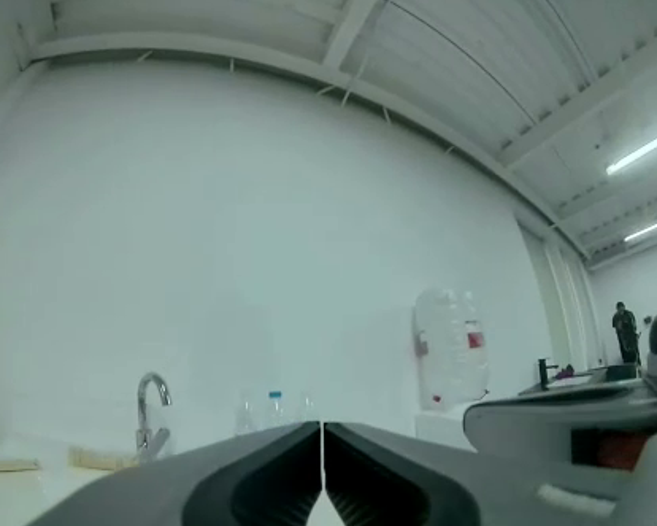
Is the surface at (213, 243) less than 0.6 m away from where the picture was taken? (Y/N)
N
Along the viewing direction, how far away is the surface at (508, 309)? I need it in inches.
54.6 in
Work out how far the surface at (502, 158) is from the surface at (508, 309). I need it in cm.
155.9 cm
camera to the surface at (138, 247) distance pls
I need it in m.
0.649 m
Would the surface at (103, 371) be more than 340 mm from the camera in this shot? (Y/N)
Y
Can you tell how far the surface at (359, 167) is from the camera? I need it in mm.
1248 mm
